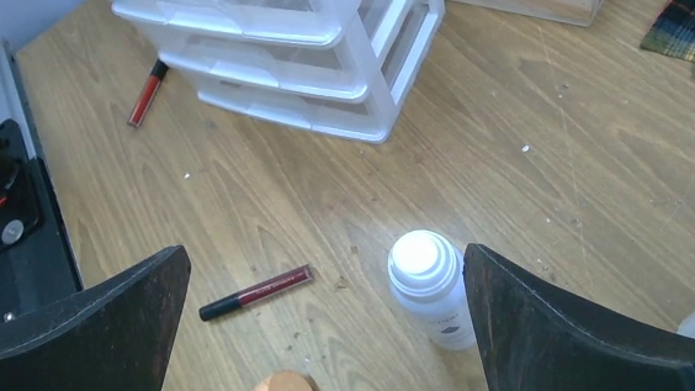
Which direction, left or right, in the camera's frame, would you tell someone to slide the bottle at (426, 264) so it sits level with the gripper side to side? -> left
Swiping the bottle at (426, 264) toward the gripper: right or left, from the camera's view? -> left
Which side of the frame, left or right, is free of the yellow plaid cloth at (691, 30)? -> left
